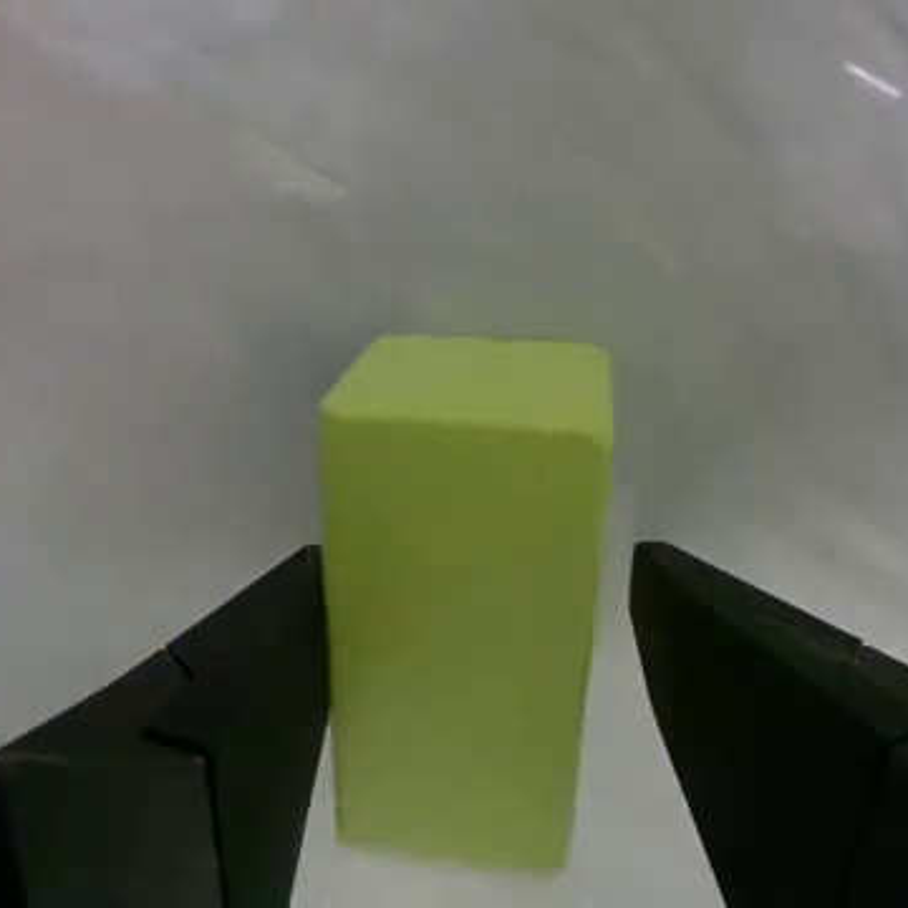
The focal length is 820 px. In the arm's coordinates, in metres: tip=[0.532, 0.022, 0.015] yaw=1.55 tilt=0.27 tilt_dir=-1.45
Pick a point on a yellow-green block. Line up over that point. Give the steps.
Yellow-green block: at (462, 417)
Spot straight below the gripper: (506, 589)
Gap right in the image ≈ -0.004 m
Gap up in the image ≈ 0.029 m
Image right, in the arm's axes = (cos(yaw), sin(yaw)) = (cos(1.55), sin(1.55)) = (0.021, 1.000)
Image up, in the arm's axes = (-sin(yaw), cos(yaw)) = (-1.000, 0.021)
Move = gap right * image right + gap up * image up = -0.004 * (0.021, 1.000) + 0.029 * (-1.000, 0.021) = (-0.029, -0.003) m
Goal = tip + move = (0.532, 0.022) + (-0.029, -0.003) = (0.503, 0.019) m
Distance to move = sqrt((-0.029)^2 + (-0.003)^2) = 0.029 m
Lined up already (within 0.02 m)? 0.029 >= 0.02, so no
